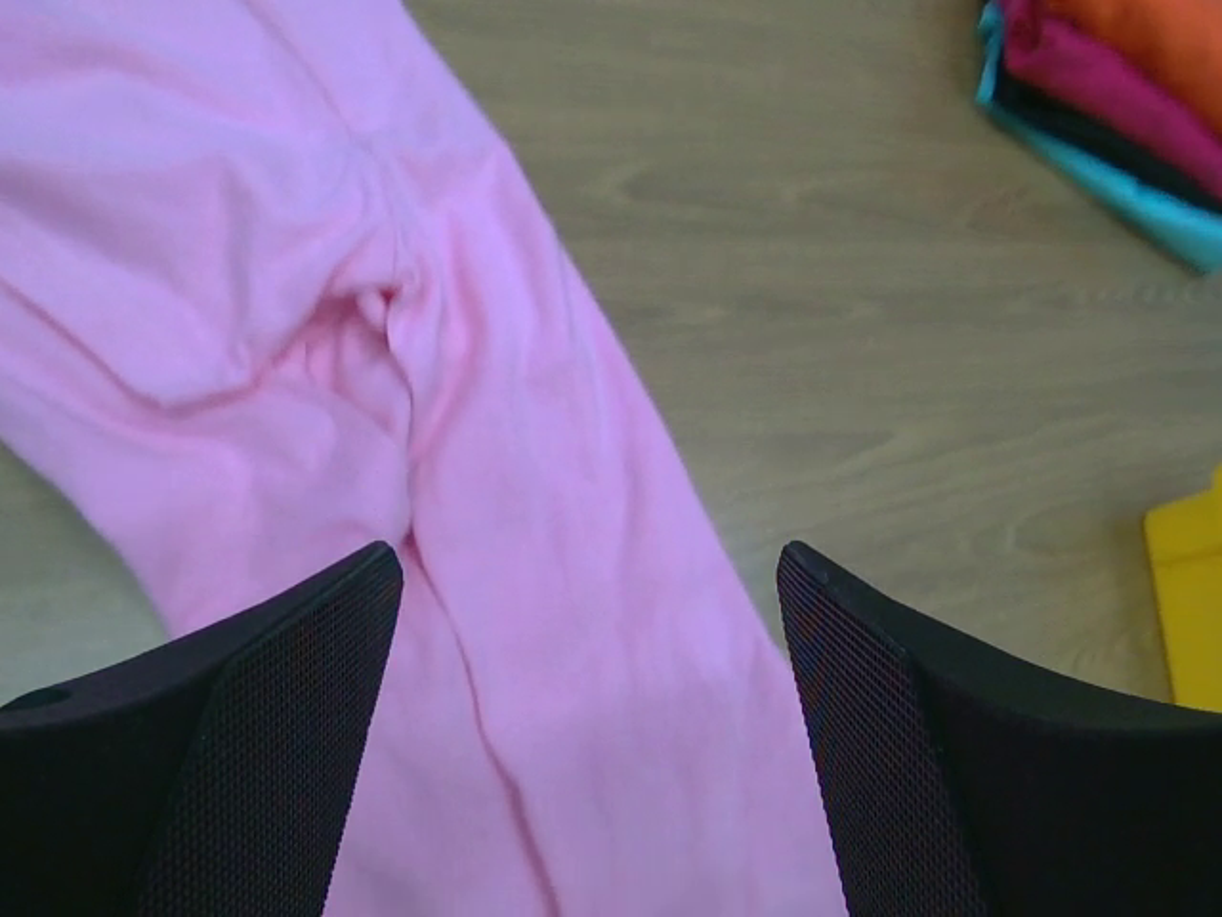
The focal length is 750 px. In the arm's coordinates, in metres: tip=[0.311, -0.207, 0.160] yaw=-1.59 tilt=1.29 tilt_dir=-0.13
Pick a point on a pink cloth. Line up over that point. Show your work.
Pink cloth: at (308, 333)
Spot straight below the gripper: (462, 656)
Offset right in the picture: about -0.067 m
Offset up in the picture: about 0.112 m
Picture right, in the arm's axes = (cos(yaw), sin(yaw)) = (cos(-1.59), sin(-1.59)) = (-0.019, -1.000)
Picture up, in the arm's axes = (-sin(yaw), cos(yaw)) = (1.000, -0.019)
Move = offset right * picture right + offset up * picture up = -0.067 * (-0.019, -1.000) + 0.112 * (1.000, -0.019) = (0.113, 0.065) m
New position = tip + move = (0.311, -0.207) + (0.113, 0.065) = (0.424, -0.142) m
Distance to move = sqrt(0.113^2 + 0.065^2) = 0.130 m
Already lined up (within 0.02 m)? 0.130 >= 0.02, so no
